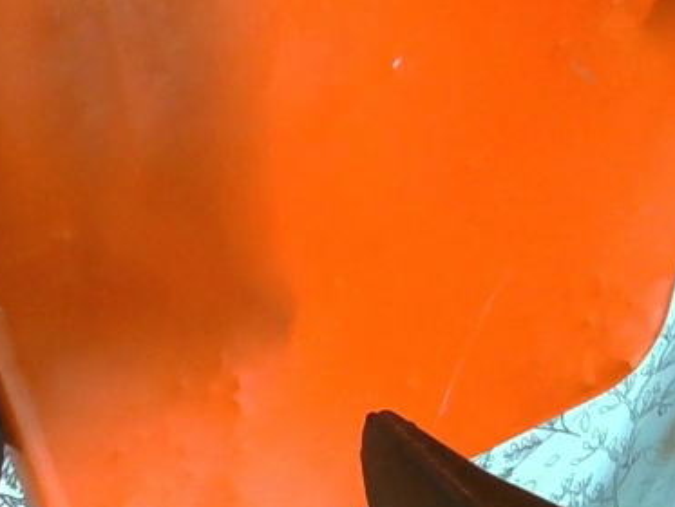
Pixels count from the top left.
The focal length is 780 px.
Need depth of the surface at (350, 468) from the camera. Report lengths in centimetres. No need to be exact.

Approximately 19cm

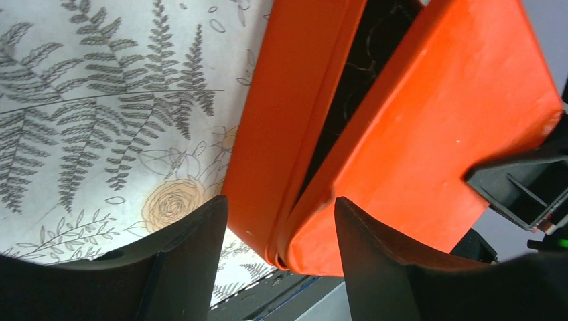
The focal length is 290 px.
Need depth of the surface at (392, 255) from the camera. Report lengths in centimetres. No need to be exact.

Approximately 7cm

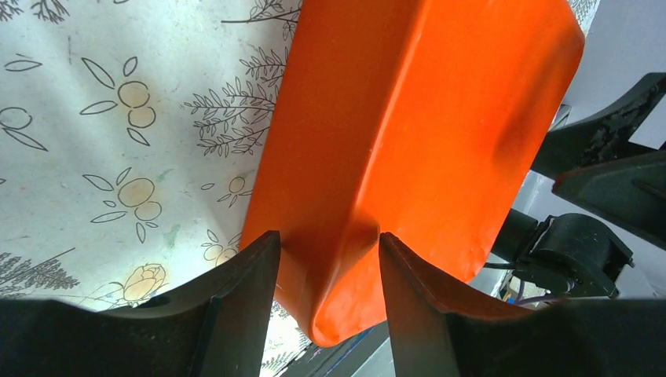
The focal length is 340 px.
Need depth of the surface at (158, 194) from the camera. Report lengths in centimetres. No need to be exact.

Approximately 13cm

